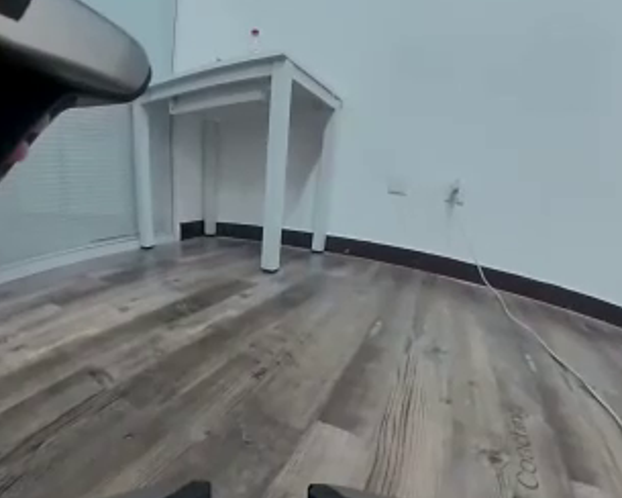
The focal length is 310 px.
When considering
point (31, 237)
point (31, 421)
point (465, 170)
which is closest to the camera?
point (31, 421)

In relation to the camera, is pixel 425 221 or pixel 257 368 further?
pixel 425 221

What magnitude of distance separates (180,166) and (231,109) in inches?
21.86

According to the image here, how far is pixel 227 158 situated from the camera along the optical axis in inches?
70.80

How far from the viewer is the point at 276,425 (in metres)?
0.36

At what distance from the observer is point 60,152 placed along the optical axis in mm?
1031

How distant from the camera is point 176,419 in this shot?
341mm

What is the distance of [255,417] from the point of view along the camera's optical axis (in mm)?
374

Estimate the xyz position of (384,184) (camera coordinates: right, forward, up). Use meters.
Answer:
(0.346, 1.506, 0.308)

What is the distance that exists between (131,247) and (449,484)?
154.0 cm

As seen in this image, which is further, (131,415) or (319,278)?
(319,278)

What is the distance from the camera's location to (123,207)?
136.4cm

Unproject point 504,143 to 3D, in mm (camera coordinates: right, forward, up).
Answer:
(824, 1274, 478)

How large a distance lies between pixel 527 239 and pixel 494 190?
0.832 feet

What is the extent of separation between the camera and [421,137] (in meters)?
1.41

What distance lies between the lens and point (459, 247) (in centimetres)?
140.8

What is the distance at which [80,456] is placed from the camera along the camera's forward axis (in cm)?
24.1

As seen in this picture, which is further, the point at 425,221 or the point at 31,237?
the point at 425,221

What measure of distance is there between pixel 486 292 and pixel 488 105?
795 millimetres

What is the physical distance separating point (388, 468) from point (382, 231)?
1.30 m

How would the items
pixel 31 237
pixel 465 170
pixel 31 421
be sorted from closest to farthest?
pixel 31 421, pixel 31 237, pixel 465 170

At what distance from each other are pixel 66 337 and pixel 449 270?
148.6cm

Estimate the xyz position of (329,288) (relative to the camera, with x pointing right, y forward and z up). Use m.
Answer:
(0.062, 1.019, -0.129)
